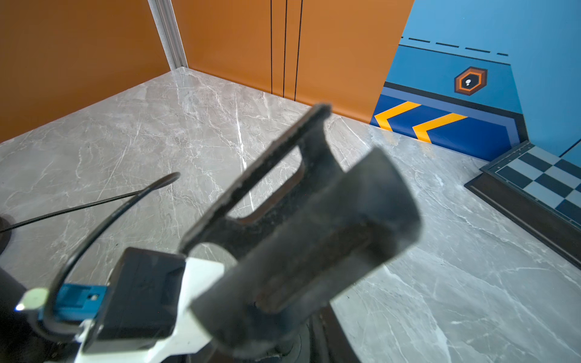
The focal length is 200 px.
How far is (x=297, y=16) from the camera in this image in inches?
17.00

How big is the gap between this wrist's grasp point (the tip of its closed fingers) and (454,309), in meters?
0.240

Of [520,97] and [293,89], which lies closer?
[520,97]

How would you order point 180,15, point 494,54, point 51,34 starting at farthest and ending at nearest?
point 180,15 > point 51,34 > point 494,54

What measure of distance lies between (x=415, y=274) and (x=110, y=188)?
1.450 ft

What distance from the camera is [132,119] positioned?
1.432 feet

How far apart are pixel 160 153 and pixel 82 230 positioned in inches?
6.05

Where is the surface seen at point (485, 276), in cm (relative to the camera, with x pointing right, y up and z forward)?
(24.4, -11.2, 24.7)

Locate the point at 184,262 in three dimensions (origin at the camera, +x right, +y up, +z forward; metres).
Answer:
(-0.045, -0.036, 0.092)

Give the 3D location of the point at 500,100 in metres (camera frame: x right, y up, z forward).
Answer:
(0.380, 0.126, 0.356)

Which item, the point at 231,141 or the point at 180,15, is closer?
the point at 231,141

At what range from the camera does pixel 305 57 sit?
0.475 meters

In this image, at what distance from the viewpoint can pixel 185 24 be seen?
0.574m

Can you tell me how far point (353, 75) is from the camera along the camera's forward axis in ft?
1.470

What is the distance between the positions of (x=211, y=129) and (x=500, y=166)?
0.514m

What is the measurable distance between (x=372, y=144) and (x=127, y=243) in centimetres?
42.9

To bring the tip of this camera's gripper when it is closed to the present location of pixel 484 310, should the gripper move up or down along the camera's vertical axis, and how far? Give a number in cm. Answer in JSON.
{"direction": "down", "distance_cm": 8.5}

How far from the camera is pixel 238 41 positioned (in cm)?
53.0

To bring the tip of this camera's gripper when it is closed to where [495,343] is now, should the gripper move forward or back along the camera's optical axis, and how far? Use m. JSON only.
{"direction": "forward", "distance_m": 0.108}

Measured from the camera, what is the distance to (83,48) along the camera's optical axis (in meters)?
0.461

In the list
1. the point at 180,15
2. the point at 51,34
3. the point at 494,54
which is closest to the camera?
the point at 494,54

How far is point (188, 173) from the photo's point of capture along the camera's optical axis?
340 millimetres

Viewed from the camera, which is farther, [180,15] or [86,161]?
[180,15]

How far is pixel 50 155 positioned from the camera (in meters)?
0.354

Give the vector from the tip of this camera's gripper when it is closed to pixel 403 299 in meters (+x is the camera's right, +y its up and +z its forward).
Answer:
(0.132, -0.076, 0.132)

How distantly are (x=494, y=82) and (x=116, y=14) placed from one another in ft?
2.653

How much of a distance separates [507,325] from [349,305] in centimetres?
16.5
